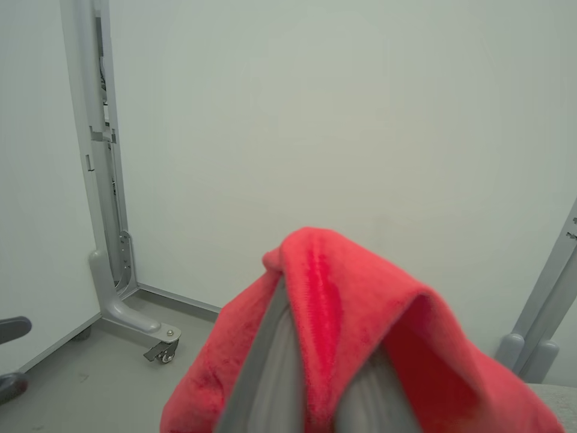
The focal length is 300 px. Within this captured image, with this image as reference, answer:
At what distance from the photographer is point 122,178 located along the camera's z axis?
77.9 centimetres

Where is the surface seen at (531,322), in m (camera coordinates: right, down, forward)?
(0.505, 0.220, 0.570)

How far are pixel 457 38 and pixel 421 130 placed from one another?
15.3 cm

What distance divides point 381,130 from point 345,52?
152 millimetres

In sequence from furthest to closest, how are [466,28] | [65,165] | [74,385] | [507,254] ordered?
[74,385]
[65,165]
[507,254]
[466,28]

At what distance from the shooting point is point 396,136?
1.773 feet

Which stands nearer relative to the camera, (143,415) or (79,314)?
(143,415)

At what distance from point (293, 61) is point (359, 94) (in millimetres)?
139

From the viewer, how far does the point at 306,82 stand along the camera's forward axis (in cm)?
55.3

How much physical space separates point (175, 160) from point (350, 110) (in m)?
0.42

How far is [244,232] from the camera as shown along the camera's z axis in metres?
0.72

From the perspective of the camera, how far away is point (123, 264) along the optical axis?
0.86 meters

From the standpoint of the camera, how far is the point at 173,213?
767 mm

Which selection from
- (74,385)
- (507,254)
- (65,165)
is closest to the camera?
(507,254)

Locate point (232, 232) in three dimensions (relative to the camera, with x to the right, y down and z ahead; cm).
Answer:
(-13.4, 4.0, 72.9)

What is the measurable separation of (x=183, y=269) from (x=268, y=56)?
0.58m

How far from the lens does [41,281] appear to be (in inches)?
23.79

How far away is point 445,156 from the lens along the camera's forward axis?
0.53 m

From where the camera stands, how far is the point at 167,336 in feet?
2.40

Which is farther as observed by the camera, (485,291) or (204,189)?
(204,189)

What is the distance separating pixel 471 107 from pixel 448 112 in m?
0.04

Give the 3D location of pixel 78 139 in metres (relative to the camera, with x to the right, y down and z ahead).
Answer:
(-0.426, -0.156, 0.611)
